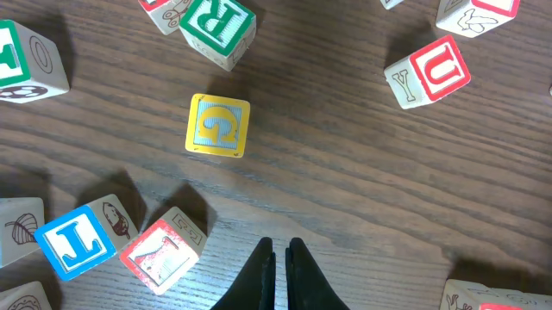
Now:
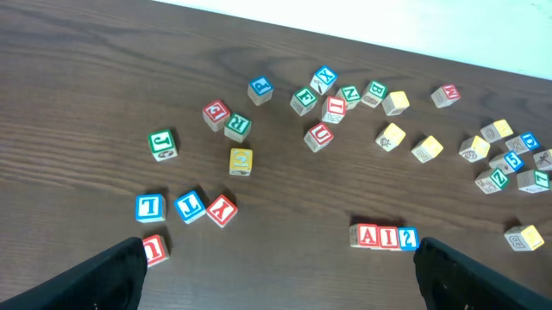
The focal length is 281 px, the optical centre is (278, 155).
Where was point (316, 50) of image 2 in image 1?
out of view
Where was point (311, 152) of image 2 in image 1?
[397, 109]
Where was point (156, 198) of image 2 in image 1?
out of view
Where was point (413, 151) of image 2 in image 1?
out of view
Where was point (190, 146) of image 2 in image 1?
[100, 69]
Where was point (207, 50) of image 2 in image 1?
out of view
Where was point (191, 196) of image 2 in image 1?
[81, 219]
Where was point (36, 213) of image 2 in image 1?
out of view
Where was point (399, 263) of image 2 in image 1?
out of view
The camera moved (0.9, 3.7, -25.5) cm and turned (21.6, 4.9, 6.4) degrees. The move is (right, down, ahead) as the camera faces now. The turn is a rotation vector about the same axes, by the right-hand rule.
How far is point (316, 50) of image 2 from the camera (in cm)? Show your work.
Match in image 1: out of view, so can't triangulate
Estimated depth: about 52.4 cm
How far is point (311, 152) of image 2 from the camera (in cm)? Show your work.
Match in image 1: (397, 109)
Lens distortion: small
Corrected for the turn = (397, 109) rotated by (-21.6, -4.9, -6.4) degrees = (370, 204)
Disparity in x = 370 - 311 = 59 px
Pixels from centre = 370 - 278 = 92 px
Depth = (focal length * move right - pixels from centre * move ahead) / disparity = (281 * 0.9 - 92 * (-25.5)) / 59 = (252.9 - (-2346)) / 59 = 2598.9 / 59 = 44.0 cm
